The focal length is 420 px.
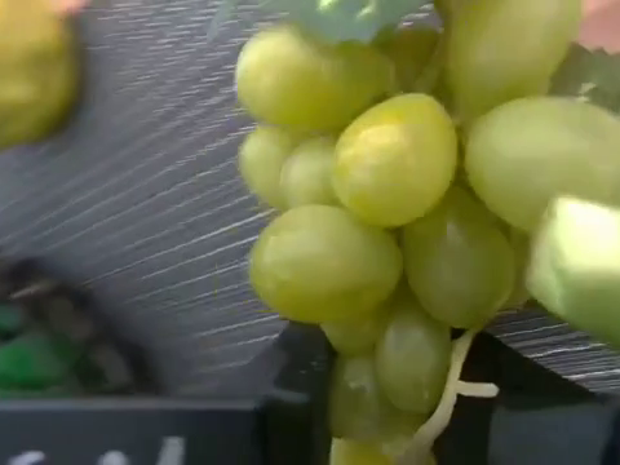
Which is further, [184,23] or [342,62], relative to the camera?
[184,23]

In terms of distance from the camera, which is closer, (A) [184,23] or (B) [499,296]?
(B) [499,296]

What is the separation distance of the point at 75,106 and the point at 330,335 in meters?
0.160

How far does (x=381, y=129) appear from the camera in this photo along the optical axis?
67 millimetres

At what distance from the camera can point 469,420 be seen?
6.8 cm

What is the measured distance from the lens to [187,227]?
163mm

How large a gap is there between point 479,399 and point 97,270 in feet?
0.574

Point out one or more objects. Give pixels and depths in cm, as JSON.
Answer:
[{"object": "green grapes", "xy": [406, 217], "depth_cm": 7.0}]

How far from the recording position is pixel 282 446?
0.041m

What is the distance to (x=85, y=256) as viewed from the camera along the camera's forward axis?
7.61 inches

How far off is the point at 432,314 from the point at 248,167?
0.049 metres

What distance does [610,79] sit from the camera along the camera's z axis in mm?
99

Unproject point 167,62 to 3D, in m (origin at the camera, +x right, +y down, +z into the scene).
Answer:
(-0.052, -0.062, 0.156)

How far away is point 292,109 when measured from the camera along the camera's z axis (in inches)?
3.04

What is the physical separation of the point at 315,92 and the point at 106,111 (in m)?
0.131

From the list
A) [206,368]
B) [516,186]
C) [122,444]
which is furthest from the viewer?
[206,368]

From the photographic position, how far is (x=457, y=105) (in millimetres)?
75

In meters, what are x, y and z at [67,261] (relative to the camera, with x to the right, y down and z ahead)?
(-0.111, 0.013, 0.200)
